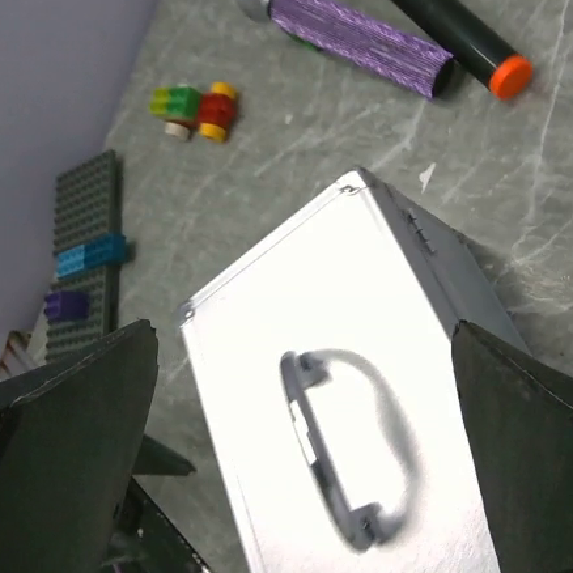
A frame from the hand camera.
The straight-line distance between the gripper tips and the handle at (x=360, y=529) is 4.9 in.
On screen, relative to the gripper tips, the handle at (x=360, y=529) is lower.
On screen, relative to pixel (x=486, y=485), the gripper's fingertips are higher.
